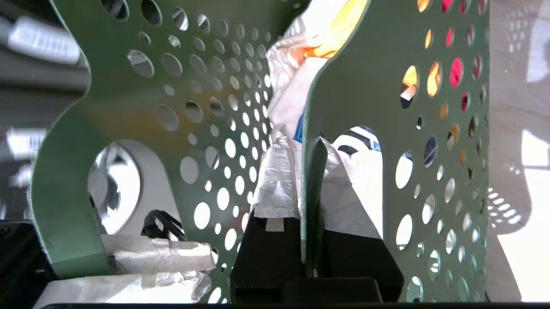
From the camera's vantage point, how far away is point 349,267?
0.070 metres
